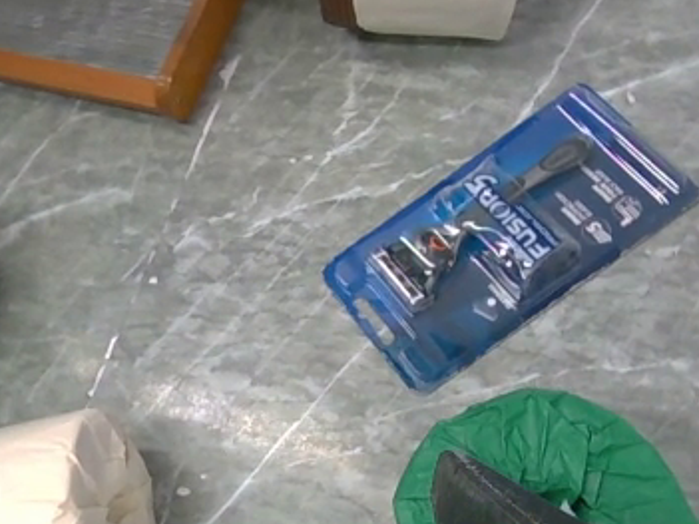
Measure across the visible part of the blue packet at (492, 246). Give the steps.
Real size ≈ 19.5 cm
Opposite edges: (369, 335), (641, 140)
Size in the image = √((641 - 369)² + (335 - 140)²) = 335 px
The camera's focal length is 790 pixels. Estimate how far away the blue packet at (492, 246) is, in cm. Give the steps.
Depth = focal length × real size / size in the image = 790 × 19.5 / 335 = 46.0 cm
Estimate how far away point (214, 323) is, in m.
0.499
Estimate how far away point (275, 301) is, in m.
0.492
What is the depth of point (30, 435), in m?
0.408
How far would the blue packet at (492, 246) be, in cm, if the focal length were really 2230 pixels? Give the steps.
Depth = focal length × real size / size in the image = 2230 × 19.5 / 335 = 129.8 cm
